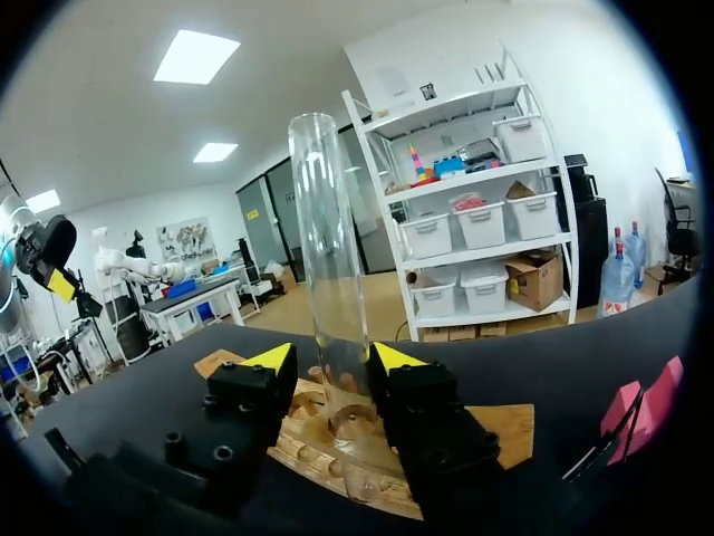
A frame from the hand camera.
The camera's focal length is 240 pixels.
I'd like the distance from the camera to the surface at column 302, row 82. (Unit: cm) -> approximately 221.8 cm
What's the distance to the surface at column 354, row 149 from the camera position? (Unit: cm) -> approximately 303.2 cm
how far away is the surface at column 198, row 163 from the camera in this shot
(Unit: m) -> approximately 3.408 m
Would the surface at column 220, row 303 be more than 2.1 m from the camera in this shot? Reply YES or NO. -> YES
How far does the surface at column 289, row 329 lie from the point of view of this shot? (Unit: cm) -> approximately 233.4 cm
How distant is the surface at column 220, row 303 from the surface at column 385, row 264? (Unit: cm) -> approximately 263.3 cm
